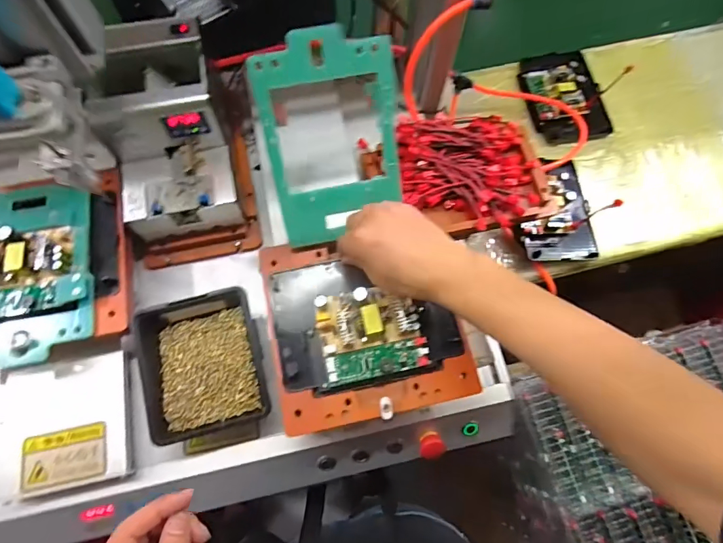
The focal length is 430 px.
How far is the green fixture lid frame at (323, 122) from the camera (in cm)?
42.6
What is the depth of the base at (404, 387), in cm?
43.6
